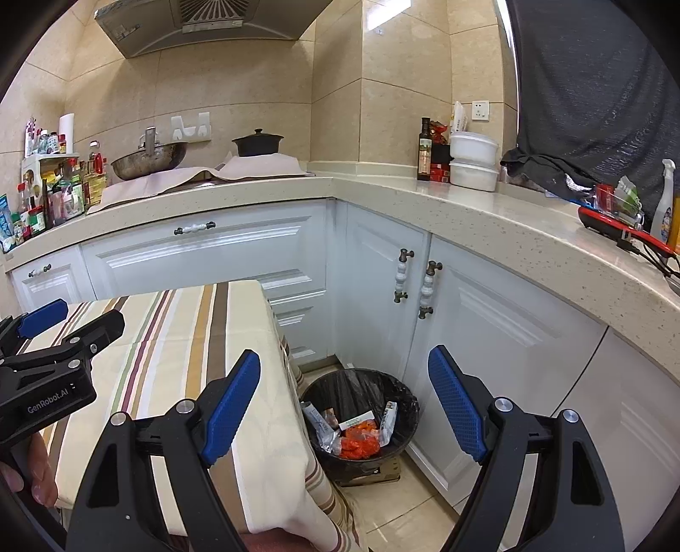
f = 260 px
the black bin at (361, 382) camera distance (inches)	25
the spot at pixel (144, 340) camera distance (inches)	15
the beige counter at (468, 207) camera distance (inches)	13
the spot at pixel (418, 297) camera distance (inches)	20
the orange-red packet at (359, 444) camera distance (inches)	20
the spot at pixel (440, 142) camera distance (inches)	31
